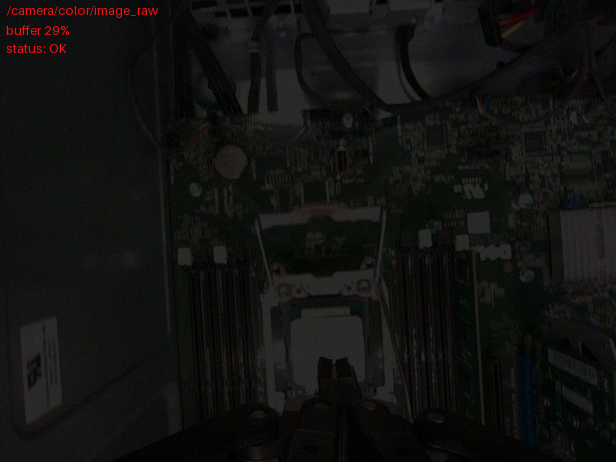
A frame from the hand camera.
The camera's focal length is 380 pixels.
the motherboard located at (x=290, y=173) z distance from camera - 23.3 cm
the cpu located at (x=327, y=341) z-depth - 22.4 cm
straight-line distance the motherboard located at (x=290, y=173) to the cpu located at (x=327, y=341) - 10.3 cm
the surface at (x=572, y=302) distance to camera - 22.7 cm
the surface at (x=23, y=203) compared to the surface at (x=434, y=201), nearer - the surface at (x=23, y=203)
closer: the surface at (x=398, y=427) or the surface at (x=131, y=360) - the surface at (x=398, y=427)
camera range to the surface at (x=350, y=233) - 23.2 cm
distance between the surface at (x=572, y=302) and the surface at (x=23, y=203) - 27.7 cm
